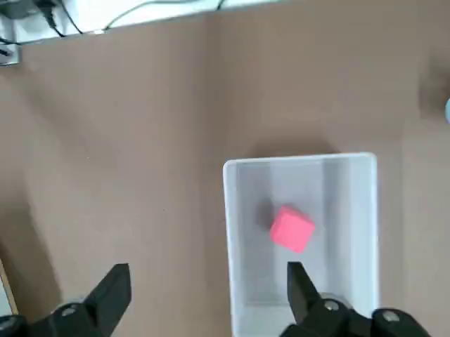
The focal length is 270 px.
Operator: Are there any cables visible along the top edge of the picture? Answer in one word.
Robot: Yes
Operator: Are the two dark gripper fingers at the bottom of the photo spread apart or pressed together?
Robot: The two gripper fingers are spread apart.
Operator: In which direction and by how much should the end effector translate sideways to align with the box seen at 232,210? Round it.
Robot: 2 cm right
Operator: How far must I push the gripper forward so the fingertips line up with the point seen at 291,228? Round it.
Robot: around 32 cm
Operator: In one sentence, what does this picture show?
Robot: A robot's black gripper is above a tan surface with a white rectangular tray holding a small pink block, and some cables run along the top edge.
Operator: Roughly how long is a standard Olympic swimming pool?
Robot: 50 metres
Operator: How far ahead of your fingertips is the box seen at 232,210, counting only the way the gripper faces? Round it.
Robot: around 32 cm
